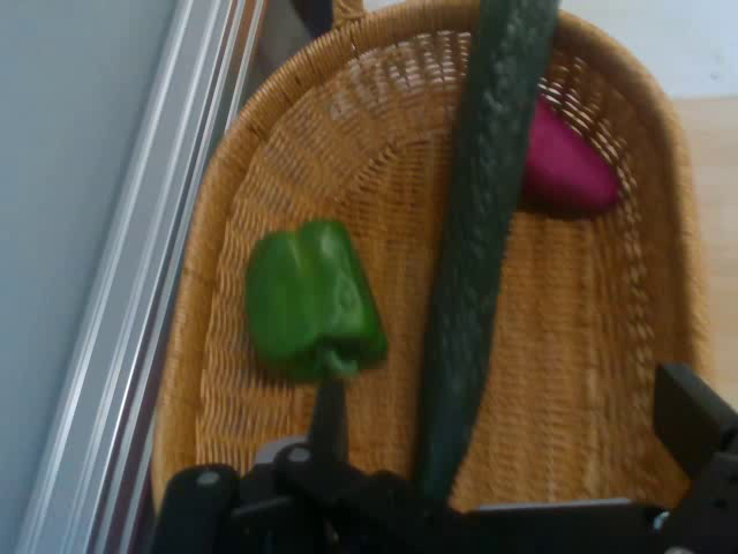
**Question:** What's the distance from my viewpoint to the green pepper at pixel 315,301? (Unit: millimetres) Format: JSON
**Answer:** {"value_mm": 357}

